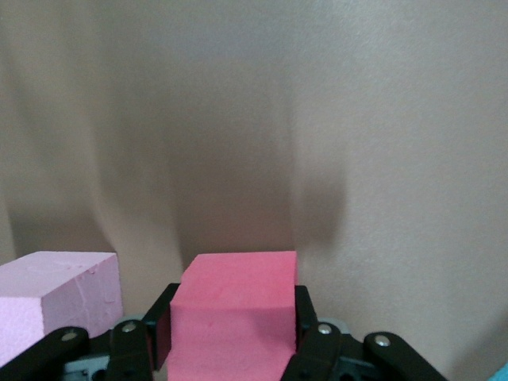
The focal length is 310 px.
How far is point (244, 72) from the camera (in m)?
0.170
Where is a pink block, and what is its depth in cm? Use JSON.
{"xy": [233, 321], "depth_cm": 12.3}
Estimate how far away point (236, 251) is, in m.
0.187
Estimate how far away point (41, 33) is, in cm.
18.2
